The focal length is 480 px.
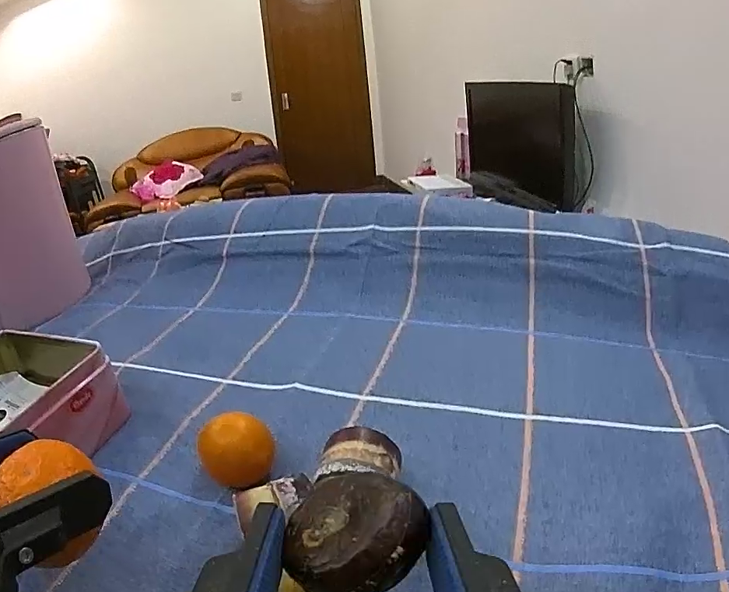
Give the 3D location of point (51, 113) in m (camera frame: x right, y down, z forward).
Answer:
(-2.833, -1.875, 3.544)

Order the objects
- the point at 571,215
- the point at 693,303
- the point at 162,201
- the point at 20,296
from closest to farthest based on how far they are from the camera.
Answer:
1. the point at 693,303
2. the point at 571,215
3. the point at 20,296
4. the point at 162,201

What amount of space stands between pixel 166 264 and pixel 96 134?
13.950 ft

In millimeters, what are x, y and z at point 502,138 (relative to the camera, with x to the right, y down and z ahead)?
(552, -661, 1826)

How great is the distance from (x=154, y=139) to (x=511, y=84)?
11.087ft

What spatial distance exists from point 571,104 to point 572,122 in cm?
6.1

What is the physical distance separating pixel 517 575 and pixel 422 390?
0.125 metres

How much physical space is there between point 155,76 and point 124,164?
3.000ft

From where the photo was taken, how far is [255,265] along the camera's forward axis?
1.368 feet

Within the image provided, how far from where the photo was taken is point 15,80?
3.303 metres

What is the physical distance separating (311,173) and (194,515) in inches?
175.61

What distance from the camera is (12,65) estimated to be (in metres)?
3.235

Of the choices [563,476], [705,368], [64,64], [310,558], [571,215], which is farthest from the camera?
[64,64]

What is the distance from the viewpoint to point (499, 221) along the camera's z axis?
36.4 centimetres

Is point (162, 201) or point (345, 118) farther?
point (345, 118)

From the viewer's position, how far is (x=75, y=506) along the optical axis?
111mm

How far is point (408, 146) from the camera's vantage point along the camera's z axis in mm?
3664

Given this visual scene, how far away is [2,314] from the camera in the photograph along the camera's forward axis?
1.314 feet

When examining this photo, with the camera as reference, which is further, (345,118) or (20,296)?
(345,118)

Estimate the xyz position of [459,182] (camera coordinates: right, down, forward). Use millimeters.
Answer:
(448, -553, 2220)

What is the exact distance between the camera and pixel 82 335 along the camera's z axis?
0.369 meters

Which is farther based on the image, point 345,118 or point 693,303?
point 345,118

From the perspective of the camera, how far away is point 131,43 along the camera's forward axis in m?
3.538
